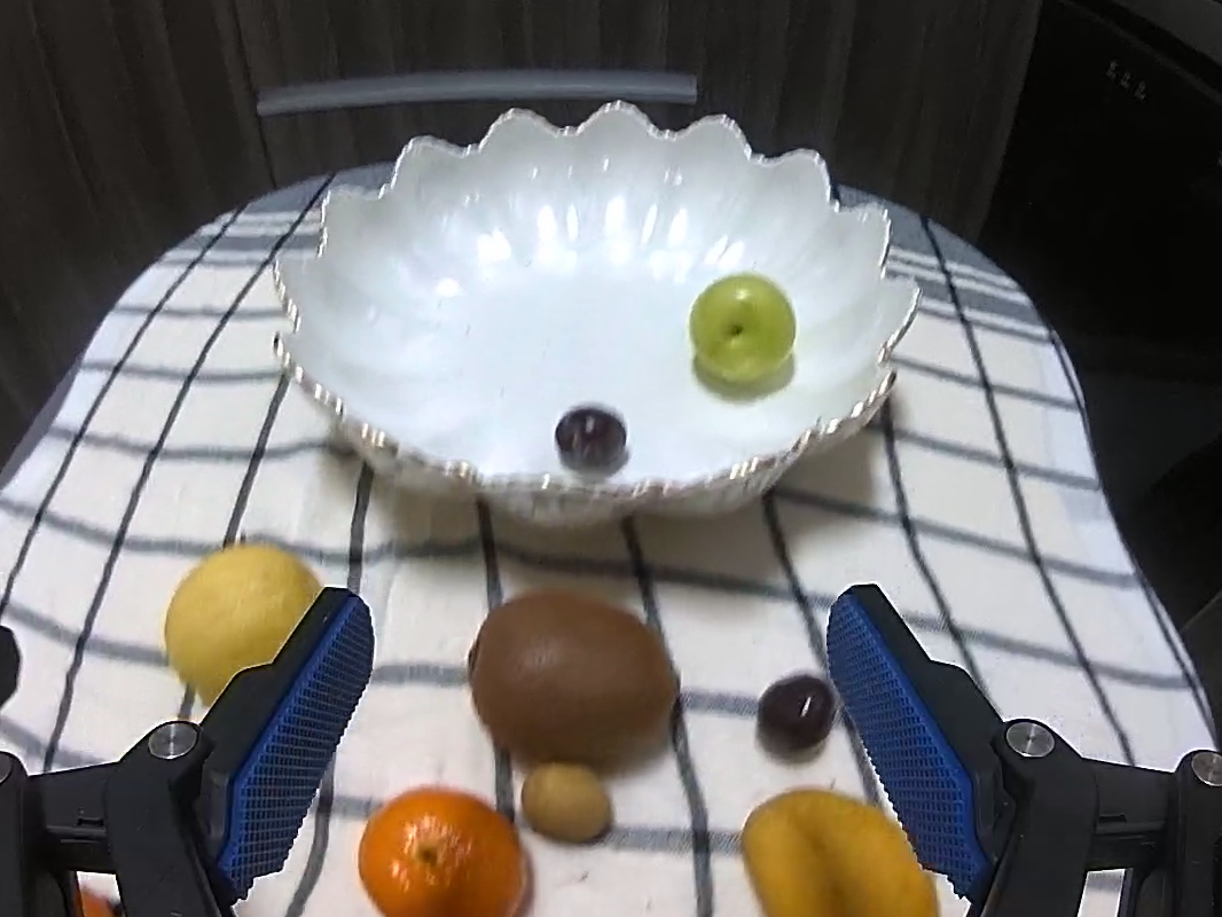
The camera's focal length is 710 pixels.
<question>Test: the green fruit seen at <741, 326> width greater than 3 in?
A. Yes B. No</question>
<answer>B.</answer>
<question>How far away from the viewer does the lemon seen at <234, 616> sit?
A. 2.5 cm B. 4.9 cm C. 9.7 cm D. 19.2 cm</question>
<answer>D.</answer>
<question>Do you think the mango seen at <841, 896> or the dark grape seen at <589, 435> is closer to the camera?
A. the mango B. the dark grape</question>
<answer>A.</answer>
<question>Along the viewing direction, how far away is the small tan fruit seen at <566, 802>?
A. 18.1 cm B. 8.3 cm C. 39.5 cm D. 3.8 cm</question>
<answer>A.</answer>
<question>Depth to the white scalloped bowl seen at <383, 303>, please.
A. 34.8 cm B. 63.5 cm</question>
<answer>A.</answer>
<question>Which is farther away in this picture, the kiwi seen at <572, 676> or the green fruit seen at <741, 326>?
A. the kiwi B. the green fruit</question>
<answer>B.</answer>
